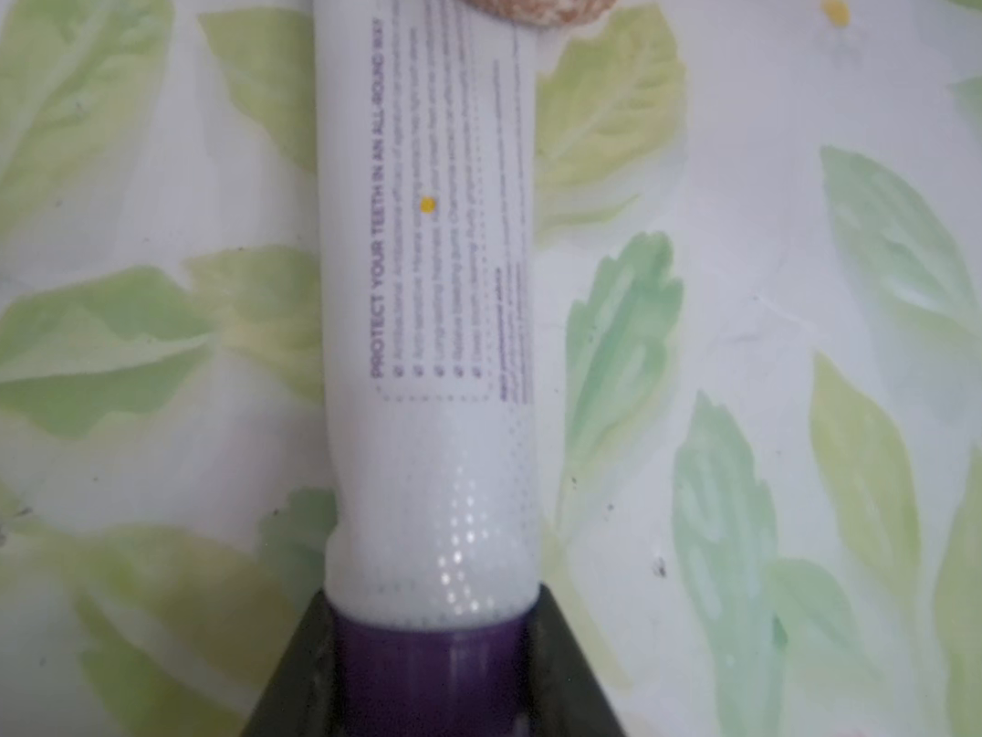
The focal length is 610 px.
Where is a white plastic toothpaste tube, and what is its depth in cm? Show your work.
Location: (422, 65)
Edge pixels: (324, 360), (530, 355)
Apparent size = sqrt((530 - 324)**2 + (360 - 355)**2) = 206 px
Real size ~ 3.3 cm
Distance = focal length * real size / apparent size = 610 * 3.3 / 206 = 9.8 cm
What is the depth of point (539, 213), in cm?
11.6
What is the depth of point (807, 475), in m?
0.12
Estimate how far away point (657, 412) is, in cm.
11.4
